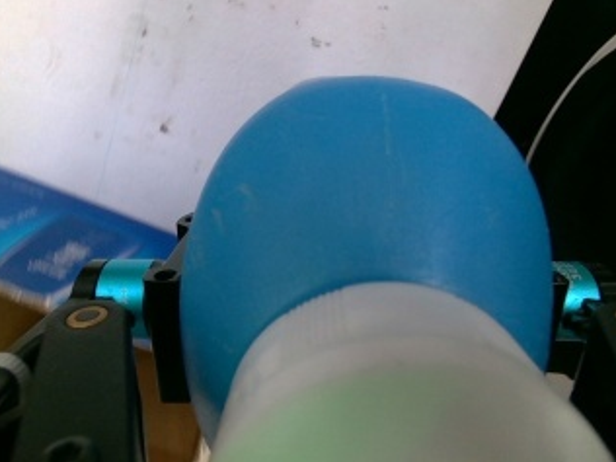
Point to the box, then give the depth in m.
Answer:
[2, 231], 0.270 m

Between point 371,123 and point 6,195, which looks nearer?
point 371,123

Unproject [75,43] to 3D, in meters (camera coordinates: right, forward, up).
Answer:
(-0.188, 0.334, 0.151)

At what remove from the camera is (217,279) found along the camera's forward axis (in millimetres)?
84

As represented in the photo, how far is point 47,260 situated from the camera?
260mm

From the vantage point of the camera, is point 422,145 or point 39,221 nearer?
point 422,145

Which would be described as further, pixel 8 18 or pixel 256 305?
pixel 8 18

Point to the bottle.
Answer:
[373, 221]

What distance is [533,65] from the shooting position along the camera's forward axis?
44.0cm

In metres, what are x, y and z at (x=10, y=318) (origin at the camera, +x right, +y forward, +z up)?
(-0.207, 0.288, -0.061)

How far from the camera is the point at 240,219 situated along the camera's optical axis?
85 mm

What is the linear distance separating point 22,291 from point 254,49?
240 millimetres

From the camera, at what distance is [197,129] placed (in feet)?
1.17

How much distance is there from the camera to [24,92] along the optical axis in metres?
0.34

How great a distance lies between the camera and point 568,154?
425 mm

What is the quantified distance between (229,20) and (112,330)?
315 mm

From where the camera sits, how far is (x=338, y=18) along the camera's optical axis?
335 millimetres

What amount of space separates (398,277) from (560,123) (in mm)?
456
